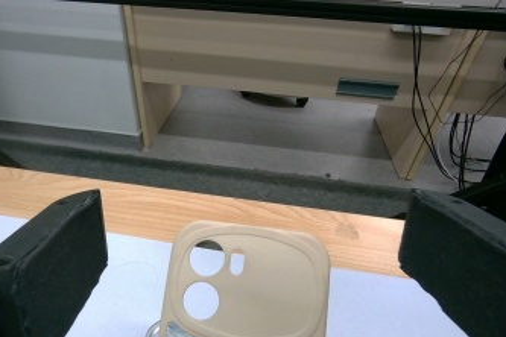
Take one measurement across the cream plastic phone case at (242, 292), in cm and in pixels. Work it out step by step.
Physical size ~ 8.0 cm
Edge pixels: (166, 292), (327, 292)
Apparent size = 327 - 166 = 161 px
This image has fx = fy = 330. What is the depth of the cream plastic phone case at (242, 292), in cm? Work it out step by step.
Depth = focal length * physical size / apparent size = 330 * 8.0 / 161 = 16.4 cm
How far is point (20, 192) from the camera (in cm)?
39.1
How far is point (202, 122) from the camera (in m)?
1.79
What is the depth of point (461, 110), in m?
1.20
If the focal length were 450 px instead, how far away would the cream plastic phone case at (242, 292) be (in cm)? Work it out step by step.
Depth = focal length * physical size / apparent size = 450 * 8.0 / 161 = 22.4 cm
